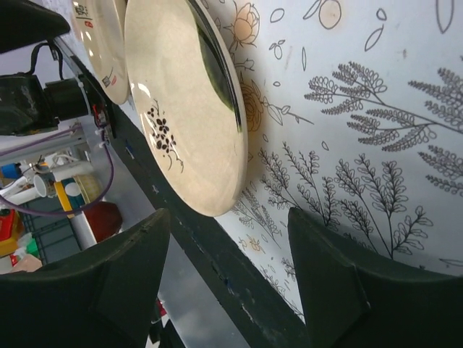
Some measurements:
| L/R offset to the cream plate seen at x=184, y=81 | 3.2 centimetres to the left |
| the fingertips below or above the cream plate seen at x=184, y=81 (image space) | below |
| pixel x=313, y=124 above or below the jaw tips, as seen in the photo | above |
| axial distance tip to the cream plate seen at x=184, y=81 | 9.6 centimetres |
